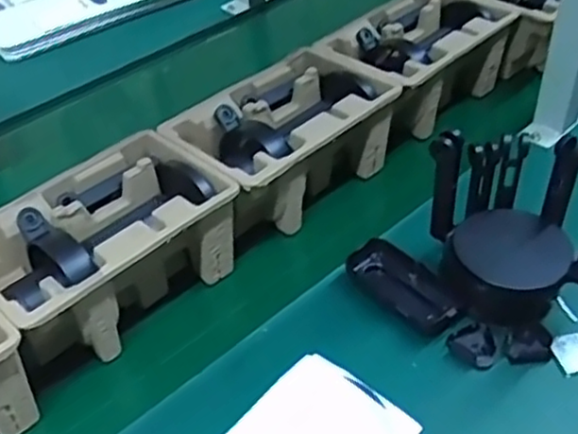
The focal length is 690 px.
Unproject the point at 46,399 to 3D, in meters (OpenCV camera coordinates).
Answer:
(-0.209, 0.157, 0.589)

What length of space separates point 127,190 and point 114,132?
52.45 inches

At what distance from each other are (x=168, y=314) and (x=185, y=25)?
2.151 ft

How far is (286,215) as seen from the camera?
70.6 centimetres

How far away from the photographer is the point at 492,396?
1.834 ft

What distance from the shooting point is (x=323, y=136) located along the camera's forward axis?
0.661 metres

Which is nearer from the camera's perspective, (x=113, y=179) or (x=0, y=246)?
(x=0, y=246)

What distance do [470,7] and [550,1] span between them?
9.5 cm

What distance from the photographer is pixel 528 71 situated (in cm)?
94.0

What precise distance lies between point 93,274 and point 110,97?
152.5 cm

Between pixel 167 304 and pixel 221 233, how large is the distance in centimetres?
8.8

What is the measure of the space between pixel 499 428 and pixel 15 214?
1.449 feet

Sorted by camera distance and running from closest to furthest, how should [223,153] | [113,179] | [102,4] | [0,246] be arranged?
[0,246] < [113,179] < [223,153] < [102,4]

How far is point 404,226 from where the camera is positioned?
2.164 ft

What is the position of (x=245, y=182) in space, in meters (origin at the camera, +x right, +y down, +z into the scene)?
(-0.040, -0.032, 0.626)

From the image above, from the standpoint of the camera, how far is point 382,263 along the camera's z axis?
66.0cm

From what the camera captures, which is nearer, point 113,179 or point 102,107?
point 113,179

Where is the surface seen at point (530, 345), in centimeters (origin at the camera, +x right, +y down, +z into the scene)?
(20.3, 10.8, 59.1)

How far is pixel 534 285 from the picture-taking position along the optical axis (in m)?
0.582

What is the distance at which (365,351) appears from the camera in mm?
580

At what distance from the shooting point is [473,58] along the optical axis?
2.788 feet

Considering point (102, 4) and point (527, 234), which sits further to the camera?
point (102, 4)

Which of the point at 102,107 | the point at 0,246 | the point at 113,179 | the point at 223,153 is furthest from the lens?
the point at 102,107
